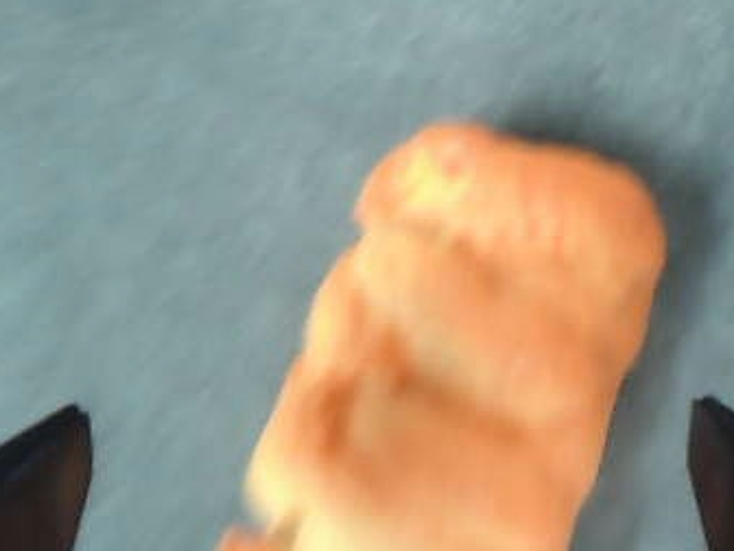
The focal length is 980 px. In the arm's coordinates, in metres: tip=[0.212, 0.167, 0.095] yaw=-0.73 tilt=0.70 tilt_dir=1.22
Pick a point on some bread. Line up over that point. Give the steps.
Bread: at (435, 409)
Going straight down, the gripper lands at: (462, 443)
Error right in the picture ≈ -0.004 m
Error up in the picture ≈ 0.004 m
Picture right, in the arm's axes = (cos(yaw), sin(yaw)) = (cos(-0.73), sin(-0.73)) = (0.745, -0.667)
Picture up, in the arm's axes = (-sin(yaw), cos(yaw)) = (0.667, 0.745)
Move = error right * picture right + error up * picture up = -0.004 * (0.745, -0.667) + 0.004 * (0.667, 0.745) = (0.000, 0.006) m
Target = tip + move = (0.212, 0.167) + (0.000, 0.006) = (0.212, 0.173) m
Length of the move = sqrt(0.000^2 + 0.006^2) = 0.006 m
Already lined up (within 0.02 m)? 0.006 < 0.02, so yes
